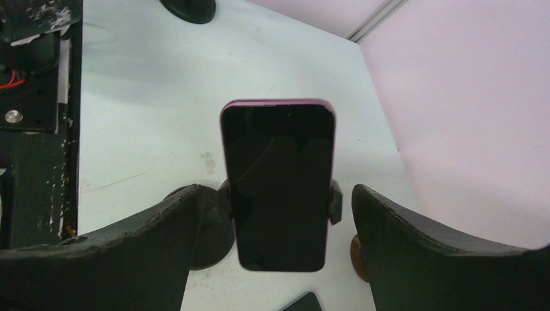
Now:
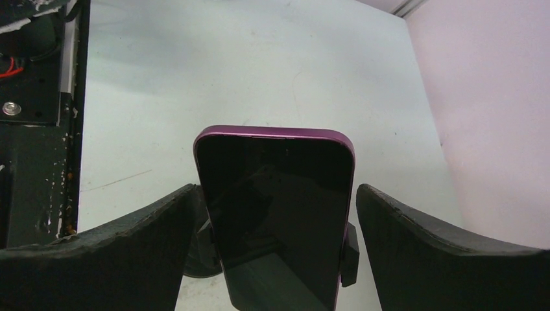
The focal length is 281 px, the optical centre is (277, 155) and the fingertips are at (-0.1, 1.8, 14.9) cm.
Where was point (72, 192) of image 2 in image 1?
[69, 194]
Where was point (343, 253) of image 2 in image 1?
[331, 196]
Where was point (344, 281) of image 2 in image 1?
[333, 218]
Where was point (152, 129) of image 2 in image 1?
[144, 136]
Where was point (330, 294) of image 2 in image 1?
[322, 238]
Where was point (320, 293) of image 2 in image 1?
[315, 238]
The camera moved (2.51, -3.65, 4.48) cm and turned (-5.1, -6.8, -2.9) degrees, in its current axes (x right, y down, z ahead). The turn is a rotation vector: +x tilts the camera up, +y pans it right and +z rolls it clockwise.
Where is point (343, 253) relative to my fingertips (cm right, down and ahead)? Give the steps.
Same point in image 1: (331, 196)
Lens distortion: small
Without the rotation = (331, 196) rotated by (5.1, 6.8, 2.9) degrees = (364, 175)
Parallax in y = 175 - 253 = -78 px
Pixels from centre = 175 - 155 = 20 px
Depth = (focal length * move down - pixels from centre * move ahead) / parallax = (281 * (-3.65) - 20 * 4.48) / (-78) = (-1025.65 - 89.6) / (-78) = -1115.25 / (-78) = 14.3 cm
Right of the camera = (x - centre x) * depth / focal length = (343 - 277) * 14.3 / 281 = 3.4 cm
Down from the camera = (y - centre y) * depth / focal length = (253 - 155) * 14.3 / 281 = 5.0 cm
From the fingertips = (right, down, depth) - fingertips = (3.4, 5.0, 14.3) - (-0.1, 1.8, 14.9) = (3.5, 3.2, -0.6) cm
Between the fingers? maybe
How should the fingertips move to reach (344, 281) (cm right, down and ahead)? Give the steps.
Same point in image 1: (333, 218)
Lens distortion: small
Without the rotation = (333, 218) rotated by (5.1, 6.8, 2.9) degrees = (365, 197)
Parallax in y = 197 - 281 = -84 px
Pixels from centre = 197 - 155 = 42 px
Depth = (focal length * move down - pixels from centre * move ahead) / parallax = (281 * (-3.65) - 42 * 4.48) / (-84) = (-1025.65 - 188.16) / (-84) = -1213.81 / (-84) = 14.5 cm
Right of the camera = (x - centre x) * depth / focal length = (344 - 277) * 14.5 / 281 = 3.5 cm
Down from the camera = (y - centre y) * depth / focal length = (281 - 155) * 14.5 / 281 = 6.5 cm
From the fingertips = (right, down, depth) - fingertips = (3.5, 6.5, 14.5) - (-0.1, 1.8, 14.9) = (3.6, 4.7, -0.4) cm
Between the fingers? no
